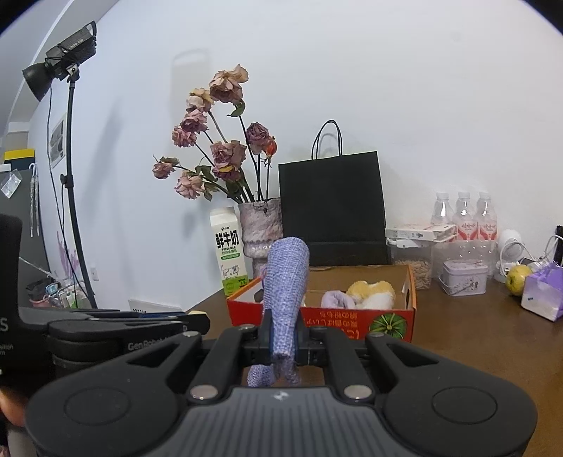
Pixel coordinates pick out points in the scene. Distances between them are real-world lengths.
Measured point to point, pixel 471,186 and pixel 128,97 are 55.0 inches apart.
The z-distance from the camera to pixel 128,97 is 35.9 inches.
A straight line from pixel 178,309 to pixel 113,88 would be 46.9 inches long.
The estimated distance from pixel 385,56 to pixel 437,419 is 31.3 inches.
